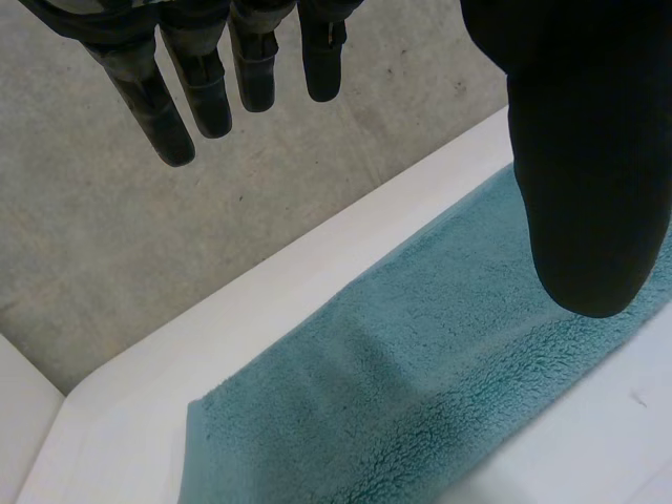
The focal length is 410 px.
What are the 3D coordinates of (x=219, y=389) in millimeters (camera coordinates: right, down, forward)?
(-106, 121, 372)

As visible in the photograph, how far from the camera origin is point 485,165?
547 millimetres

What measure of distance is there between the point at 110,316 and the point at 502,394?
549 mm

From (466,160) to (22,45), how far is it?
0.584 metres

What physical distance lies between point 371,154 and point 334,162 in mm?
66

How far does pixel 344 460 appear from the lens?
0.765ft

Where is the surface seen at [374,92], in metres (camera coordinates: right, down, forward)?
(0.059, -0.260, 0.656)

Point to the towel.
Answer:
(420,390)

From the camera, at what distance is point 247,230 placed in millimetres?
629

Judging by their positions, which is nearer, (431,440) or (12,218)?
(431,440)

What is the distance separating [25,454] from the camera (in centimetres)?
43.6

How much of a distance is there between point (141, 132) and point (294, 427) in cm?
45.6

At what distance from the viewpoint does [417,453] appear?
0.216 m

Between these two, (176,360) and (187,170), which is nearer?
(176,360)

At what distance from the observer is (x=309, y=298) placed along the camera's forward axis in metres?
0.452

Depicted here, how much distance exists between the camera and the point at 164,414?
385 mm

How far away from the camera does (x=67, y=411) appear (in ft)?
1.682

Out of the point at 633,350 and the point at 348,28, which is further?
the point at 348,28
